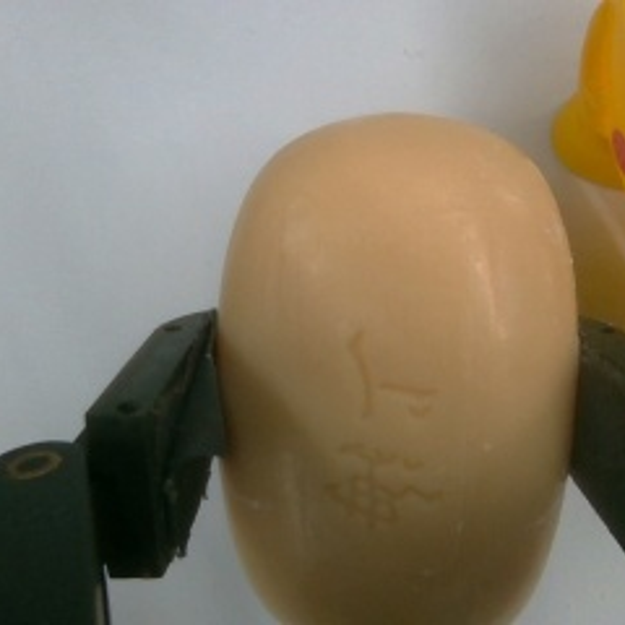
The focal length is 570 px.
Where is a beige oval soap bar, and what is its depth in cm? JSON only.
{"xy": [397, 355], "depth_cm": 7.3}
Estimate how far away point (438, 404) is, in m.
0.074
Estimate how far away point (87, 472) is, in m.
0.063
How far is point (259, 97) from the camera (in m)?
0.165
